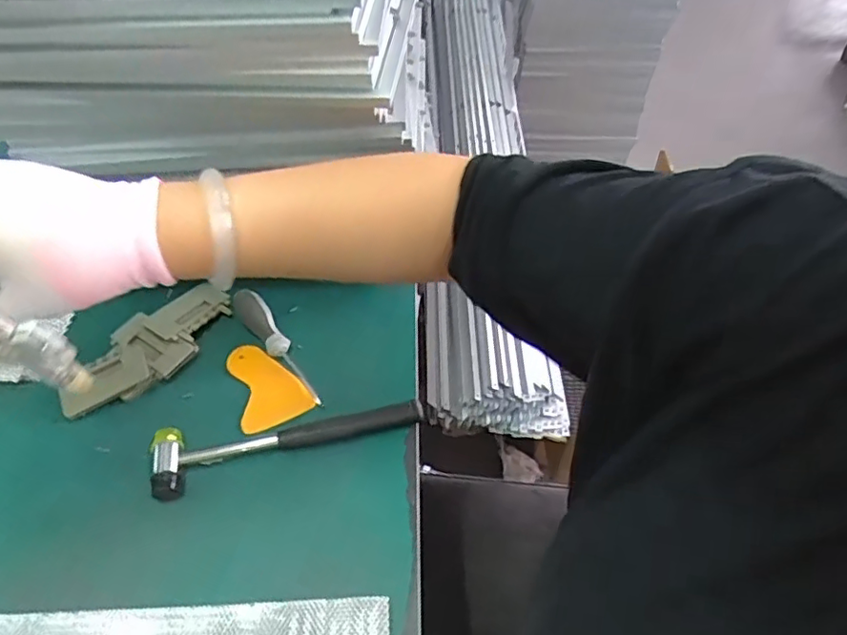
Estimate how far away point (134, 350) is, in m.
0.595
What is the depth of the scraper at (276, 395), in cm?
59.6
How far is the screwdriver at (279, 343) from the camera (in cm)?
61.1
